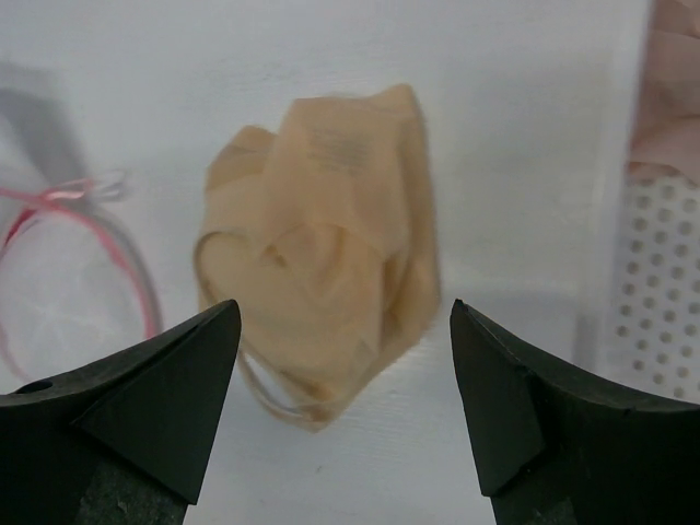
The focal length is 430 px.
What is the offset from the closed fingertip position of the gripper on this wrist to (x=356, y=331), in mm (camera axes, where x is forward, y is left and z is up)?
(99, -4, -23)

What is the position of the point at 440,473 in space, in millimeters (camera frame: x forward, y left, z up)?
(280, -53, -139)

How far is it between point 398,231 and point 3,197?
0.998ft

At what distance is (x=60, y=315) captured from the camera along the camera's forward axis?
0.333 m

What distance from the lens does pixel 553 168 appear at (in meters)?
0.243

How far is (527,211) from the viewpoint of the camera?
0.249 metres

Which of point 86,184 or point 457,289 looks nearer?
point 457,289

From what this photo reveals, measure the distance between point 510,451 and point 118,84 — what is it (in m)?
0.359

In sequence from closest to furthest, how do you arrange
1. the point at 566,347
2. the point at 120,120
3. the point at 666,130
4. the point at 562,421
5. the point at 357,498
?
the point at 562,421 → the point at 666,130 → the point at 566,347 → the point at 357,498 → the point at 120,120

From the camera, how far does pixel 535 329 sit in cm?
25.4

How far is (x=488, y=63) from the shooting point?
24.7cm

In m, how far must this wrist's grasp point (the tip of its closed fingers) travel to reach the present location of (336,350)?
0.117

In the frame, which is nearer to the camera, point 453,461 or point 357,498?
point 453,461

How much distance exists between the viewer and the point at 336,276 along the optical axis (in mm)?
240

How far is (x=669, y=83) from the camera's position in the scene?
0.719 feet

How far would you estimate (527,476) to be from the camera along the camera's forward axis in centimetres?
8.2

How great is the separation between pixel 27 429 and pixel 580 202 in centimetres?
25.5

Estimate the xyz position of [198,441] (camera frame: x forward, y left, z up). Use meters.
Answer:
(0.114, 0.043, -0.048)

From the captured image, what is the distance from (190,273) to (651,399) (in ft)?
0.993

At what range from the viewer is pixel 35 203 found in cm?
30.5

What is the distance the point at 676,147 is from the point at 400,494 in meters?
0.266

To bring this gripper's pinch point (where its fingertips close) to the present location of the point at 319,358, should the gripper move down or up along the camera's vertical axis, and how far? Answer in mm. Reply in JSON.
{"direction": "down", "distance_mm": 43}

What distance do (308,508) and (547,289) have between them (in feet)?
0.748

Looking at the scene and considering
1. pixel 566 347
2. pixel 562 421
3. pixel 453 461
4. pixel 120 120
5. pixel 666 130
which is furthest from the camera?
pixel 120 120

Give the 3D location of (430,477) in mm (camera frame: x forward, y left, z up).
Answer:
(282, -47, -143)

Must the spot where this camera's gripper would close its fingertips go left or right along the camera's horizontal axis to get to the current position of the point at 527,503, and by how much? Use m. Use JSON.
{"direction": "right", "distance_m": 0.038}

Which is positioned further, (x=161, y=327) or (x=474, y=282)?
(x=161, y=327)
